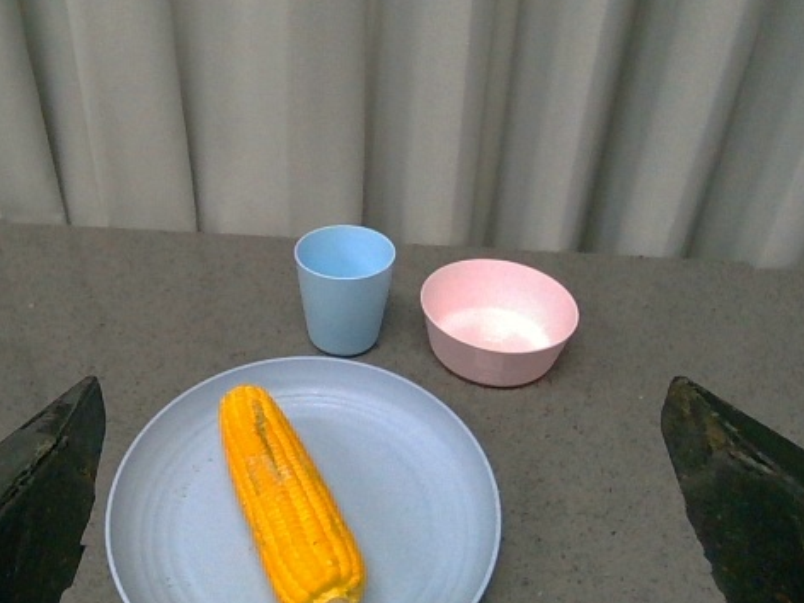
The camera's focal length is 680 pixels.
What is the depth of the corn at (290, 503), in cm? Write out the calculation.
True span ≈ 4.6 cm
Edges: (248, 523), (327, 487)
Span in pixels = √((327 - 248)² + (523 - 487)²) = 87 px
Distance from the camera = focal length × true span / span in pixels = 680 × 4.6 / 87 = 36.0 cm
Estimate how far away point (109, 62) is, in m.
0.61
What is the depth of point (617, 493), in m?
0.42
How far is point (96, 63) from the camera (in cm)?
60.6
